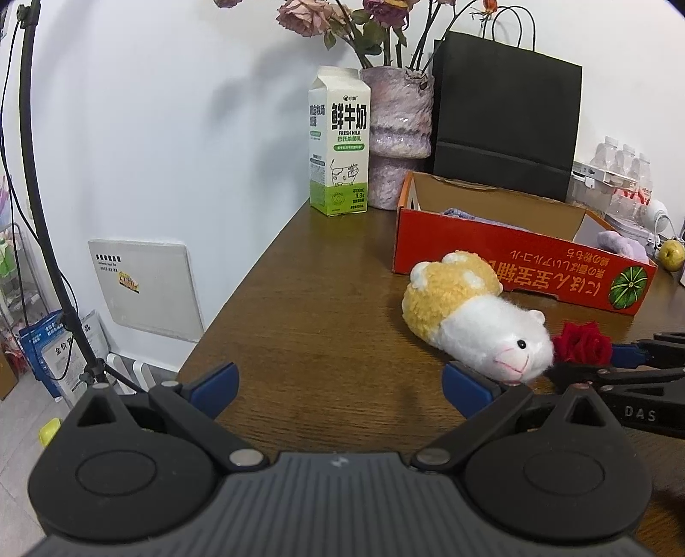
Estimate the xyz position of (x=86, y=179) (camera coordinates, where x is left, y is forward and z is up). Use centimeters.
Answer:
(75.0, 68.1, 31.4)

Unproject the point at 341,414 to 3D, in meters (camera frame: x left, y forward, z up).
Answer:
(0.000, 0.180, -0.076)

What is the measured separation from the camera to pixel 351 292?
0.30 meters

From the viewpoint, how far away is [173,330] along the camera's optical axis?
2.960 ft

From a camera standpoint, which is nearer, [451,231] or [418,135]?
[451,231]

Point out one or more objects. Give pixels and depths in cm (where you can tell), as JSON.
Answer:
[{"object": "milk carton", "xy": [339, 145], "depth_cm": 43.0}, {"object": "apple", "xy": [671, 254]}]

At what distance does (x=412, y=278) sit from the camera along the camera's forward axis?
224 mm

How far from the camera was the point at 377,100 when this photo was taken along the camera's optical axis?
426mm

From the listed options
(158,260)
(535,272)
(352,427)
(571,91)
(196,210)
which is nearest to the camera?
(352,427)

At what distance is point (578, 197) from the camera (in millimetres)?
446

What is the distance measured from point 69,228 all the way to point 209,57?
2.471 feet

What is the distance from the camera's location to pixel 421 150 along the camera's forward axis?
46.0 centimetres

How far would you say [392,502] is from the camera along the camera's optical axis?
1.82 inches

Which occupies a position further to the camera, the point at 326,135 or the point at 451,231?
the point at 326,135

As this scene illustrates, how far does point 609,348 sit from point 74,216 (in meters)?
1.24

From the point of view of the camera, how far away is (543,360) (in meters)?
0.17

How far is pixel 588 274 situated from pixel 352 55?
536 mm

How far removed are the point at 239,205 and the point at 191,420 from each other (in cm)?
67.2
